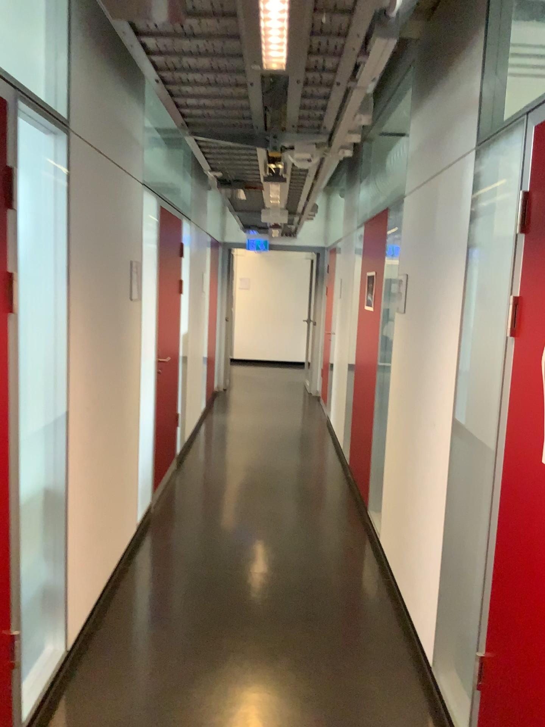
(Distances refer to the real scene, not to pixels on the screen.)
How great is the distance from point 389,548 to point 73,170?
2.37m

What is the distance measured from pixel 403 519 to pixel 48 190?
7.36 ft

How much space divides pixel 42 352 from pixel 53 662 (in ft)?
4.16

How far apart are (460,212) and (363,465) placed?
2.42m

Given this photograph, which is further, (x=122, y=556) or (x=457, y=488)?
(x=122, y=556)

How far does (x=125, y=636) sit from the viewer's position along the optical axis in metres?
2.75

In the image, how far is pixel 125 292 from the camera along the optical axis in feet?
10.3

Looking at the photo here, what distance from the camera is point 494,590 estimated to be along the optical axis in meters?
1.79

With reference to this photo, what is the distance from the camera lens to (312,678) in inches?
97.4

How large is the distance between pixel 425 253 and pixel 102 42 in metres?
1.72

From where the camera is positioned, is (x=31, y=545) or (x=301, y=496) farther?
(x=301, y=496)

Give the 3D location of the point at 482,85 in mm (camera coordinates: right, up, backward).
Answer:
(776, 993, -2219)

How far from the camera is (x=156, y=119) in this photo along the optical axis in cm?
351

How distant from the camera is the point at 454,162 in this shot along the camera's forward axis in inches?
96.7

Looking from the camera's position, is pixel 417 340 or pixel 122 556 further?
pixel 122 556

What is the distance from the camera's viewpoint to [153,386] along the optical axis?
13.5ft

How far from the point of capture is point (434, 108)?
2.92 m

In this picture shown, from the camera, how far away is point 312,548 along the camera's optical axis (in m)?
3.72

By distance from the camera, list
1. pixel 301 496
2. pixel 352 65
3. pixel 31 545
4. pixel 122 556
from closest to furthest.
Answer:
pixel 352 65 < pixel 31 545 < pixel 122 556 < pixel 301 496

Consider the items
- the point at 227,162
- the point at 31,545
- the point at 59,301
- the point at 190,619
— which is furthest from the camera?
the point at 227,162

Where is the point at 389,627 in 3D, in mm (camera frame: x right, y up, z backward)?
(565, -1307, -2902)

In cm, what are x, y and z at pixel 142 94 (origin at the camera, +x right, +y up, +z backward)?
(-67, 136, -314)

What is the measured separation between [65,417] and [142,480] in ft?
5.75
